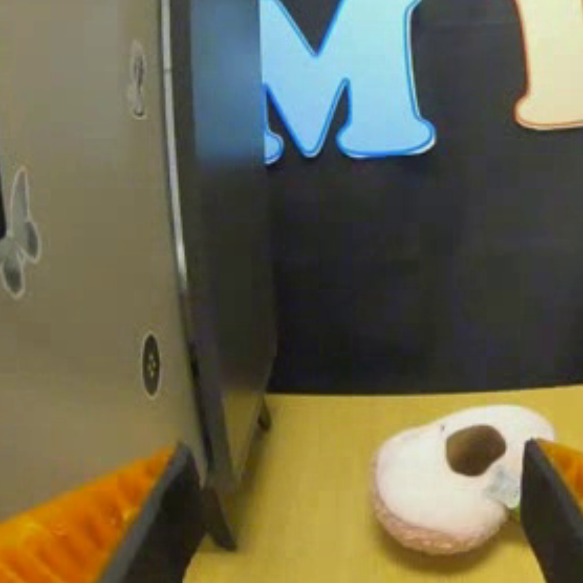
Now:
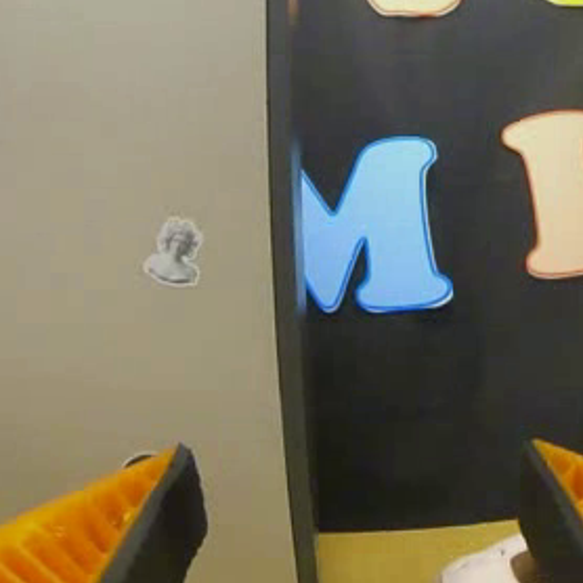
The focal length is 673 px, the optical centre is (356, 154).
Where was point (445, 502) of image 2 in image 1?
[411, 368]
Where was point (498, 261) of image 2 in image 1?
[484, 107]
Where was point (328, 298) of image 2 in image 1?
[307, 142]
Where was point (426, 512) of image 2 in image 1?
[388, 378]
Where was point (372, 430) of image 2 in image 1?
[343, 283]
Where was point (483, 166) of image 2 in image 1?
[473, 9]
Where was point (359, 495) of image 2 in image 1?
[321, 354]
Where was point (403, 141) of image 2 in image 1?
out of view
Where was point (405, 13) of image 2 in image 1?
out of view
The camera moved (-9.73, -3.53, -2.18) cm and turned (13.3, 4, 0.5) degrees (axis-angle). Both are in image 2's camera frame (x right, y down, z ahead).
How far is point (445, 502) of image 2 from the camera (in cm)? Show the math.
Same point in image 1: (411, 368)
Lens distortion: too large to triangulate
Depth ≈ 93.2 cm
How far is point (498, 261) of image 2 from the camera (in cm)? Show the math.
Same point in image 1: (484, 107)
Lens distortion: too large to triangulate
Depth ≈ 101.6 cm
